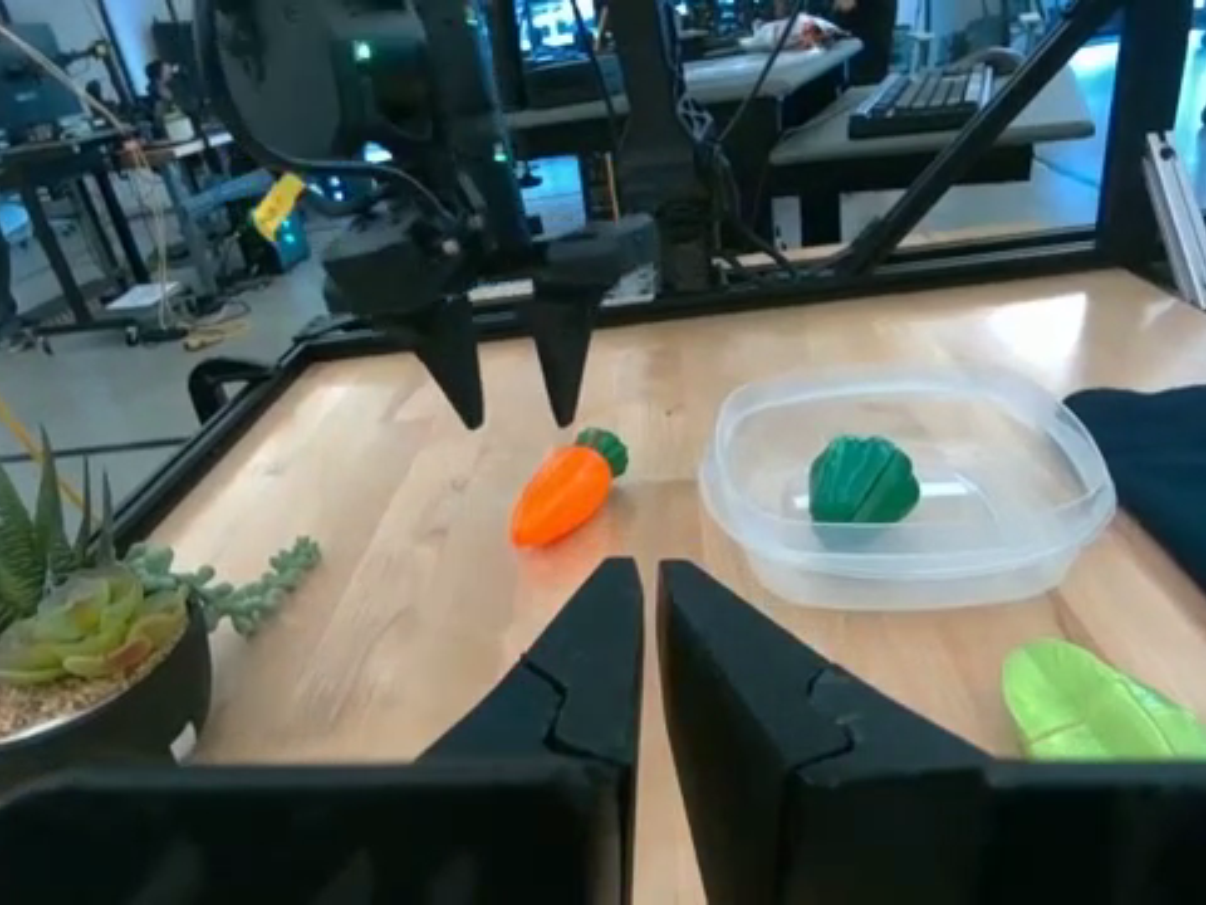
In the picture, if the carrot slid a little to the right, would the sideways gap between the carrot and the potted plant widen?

yes

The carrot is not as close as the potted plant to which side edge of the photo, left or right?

left

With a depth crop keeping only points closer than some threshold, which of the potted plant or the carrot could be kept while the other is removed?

the potted plant

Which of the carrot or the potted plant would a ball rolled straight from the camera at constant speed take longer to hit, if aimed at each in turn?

the carrot

